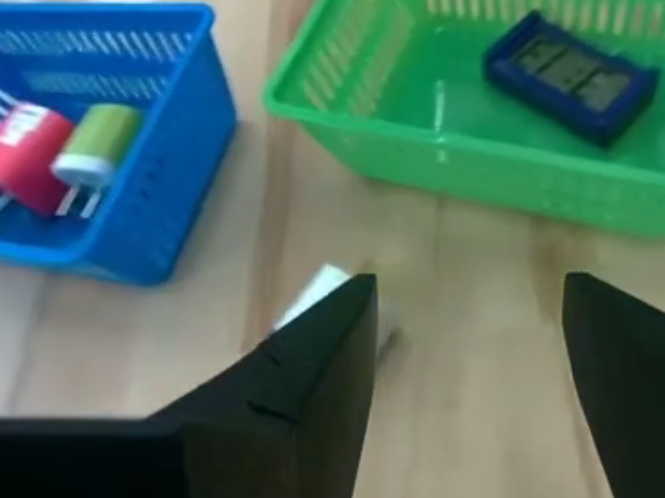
in the photo, which way should the gripper shift sideways to get in line with the pink-red cube seen at [13, 158]?
=> left
Would the fingertips undershoot the pink-red cube seen at [13, 158] if the gripper advanced 6.4 centimetres?
=> yes
right or left: the green cube seen at [98, 142] position relative to gripper in the photo?
=> left
